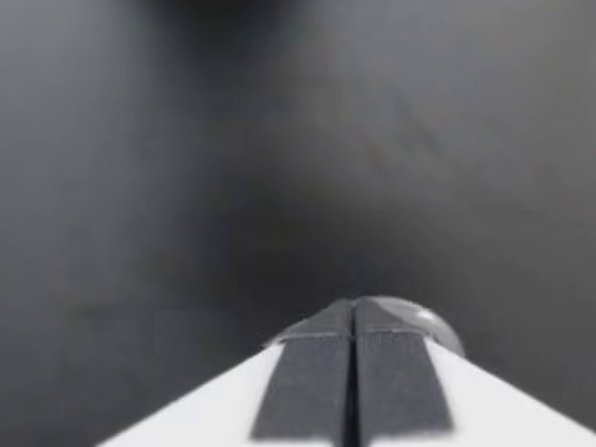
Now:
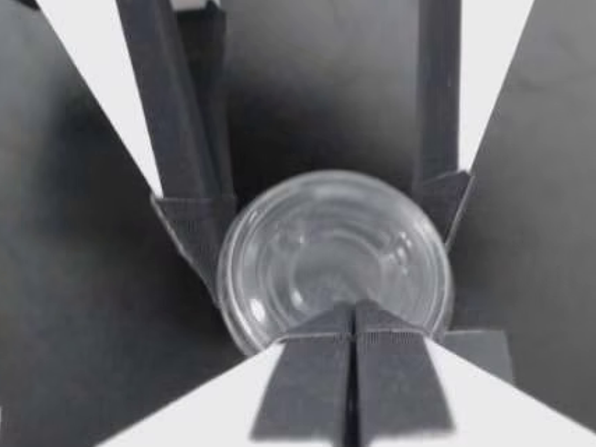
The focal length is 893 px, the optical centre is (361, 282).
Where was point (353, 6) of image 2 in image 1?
[389, 163]
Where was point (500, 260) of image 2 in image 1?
[503, 344]
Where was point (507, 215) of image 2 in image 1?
[507, 312]
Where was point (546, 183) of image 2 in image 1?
[535, 287]
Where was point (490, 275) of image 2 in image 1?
[496, 356]
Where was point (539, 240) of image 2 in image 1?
[531, 329]
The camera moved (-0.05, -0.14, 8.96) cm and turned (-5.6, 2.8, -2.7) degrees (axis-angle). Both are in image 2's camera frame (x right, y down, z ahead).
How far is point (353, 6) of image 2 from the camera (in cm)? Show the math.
In image 1: (389, 163)
Lens distortion: small
With the camera's turn undone = (389, 163) rotated by (5.6, -2.8, 2.7) degrees = (353, 73)
Shift in y = 73 - 6 = 67 px
Pixels from centre = 73 - 282 = -209 px
Depth = (focal length * move down - pixels from centre * move ahead) / shift = (893 * (-0.14) - (-209) * 8.96) / 67 = (-125.02 - (-1872.64)) / 67 = 1747.62 / 67 = 26.1 cm
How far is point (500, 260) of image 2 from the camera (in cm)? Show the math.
In image 1: (503, 344)
Lens distortion: small
With the camera's turn undone = (503, 344) rotated by (5.6, -2.8, 2.7) degrees = (457, 262)
Shift in x = 457 - 500 = -43 px
Pixels from centre = 457 - 361 = 96 px
Depth = (focal length * move right - pixels from centre * move ahead) / shift = (893 * (-0.05) - 96 * 8.96) / (-43) = (-44.65 - 860.16) / (-43) = -904.81 / (-43) = 21.0 cm
